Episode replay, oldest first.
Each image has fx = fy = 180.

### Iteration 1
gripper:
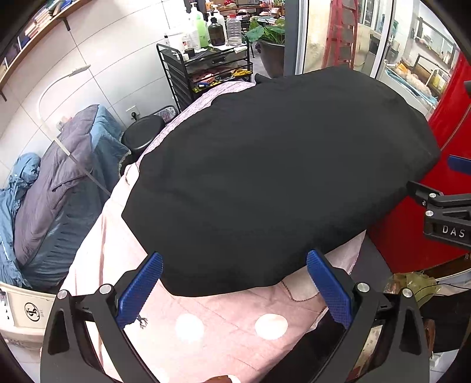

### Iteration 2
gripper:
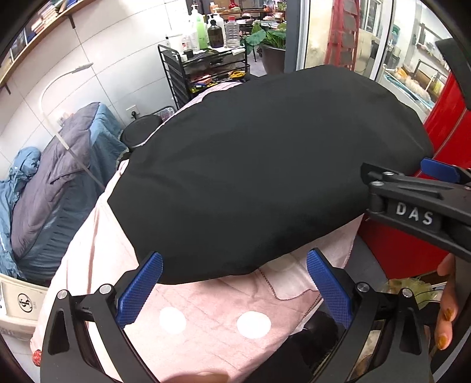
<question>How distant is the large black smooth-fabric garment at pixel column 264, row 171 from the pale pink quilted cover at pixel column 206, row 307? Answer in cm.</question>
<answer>Approximately 34.7 centimeters.</answer>
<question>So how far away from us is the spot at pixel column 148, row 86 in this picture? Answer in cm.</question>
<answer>Approximately 116.0 centimeters.</answer>
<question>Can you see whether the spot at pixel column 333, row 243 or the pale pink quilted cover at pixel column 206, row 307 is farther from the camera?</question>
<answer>The spot at pixel column 333, row 243.</answer>
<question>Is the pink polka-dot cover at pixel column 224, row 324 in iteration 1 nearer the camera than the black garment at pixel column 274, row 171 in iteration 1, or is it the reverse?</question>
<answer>The black garment.</answer>
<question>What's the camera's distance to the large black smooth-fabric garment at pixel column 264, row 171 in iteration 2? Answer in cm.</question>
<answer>Approximately 22.0 centimeters.</answer>
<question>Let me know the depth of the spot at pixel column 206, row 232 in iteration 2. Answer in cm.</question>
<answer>Approximately 20.3 centimeters.</answer>
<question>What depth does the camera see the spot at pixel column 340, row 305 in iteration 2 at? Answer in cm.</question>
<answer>Approximately 6.3 centimeters.</answer>
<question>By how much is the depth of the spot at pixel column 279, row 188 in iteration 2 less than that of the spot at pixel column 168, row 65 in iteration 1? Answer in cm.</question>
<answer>70.4 centimeters.</answer>
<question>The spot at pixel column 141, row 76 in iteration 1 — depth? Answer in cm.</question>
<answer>Approximately 102.9 centimeters.</answer>
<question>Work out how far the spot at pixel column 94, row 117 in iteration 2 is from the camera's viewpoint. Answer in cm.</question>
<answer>Approximately 76.0 centimeters.</answer>
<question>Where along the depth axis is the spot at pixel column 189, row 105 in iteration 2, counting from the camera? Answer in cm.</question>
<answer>Approximately 65.7 centimeters.</answer>
